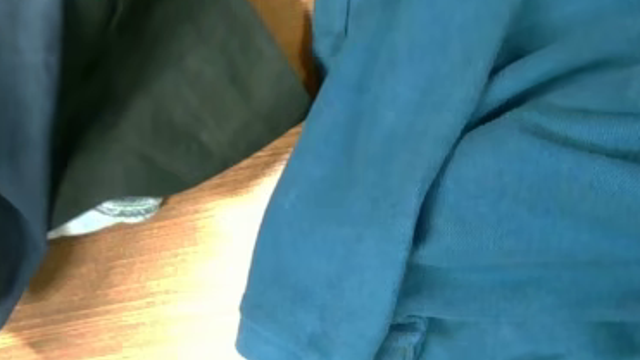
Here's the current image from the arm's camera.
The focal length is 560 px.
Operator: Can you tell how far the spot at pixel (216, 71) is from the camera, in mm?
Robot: Looks like 262 millimeters.
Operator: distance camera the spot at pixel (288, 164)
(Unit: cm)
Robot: Approximately 26.5 centimeters.
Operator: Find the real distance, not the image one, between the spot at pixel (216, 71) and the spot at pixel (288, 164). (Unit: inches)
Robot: They're about 2.1 inches apart.
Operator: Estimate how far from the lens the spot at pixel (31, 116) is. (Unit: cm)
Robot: The camera is 24.5 centimeters from the spot at pixel (31, 116).
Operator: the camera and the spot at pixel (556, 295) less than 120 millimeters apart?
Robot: No.
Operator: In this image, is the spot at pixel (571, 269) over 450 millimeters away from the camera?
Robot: No.
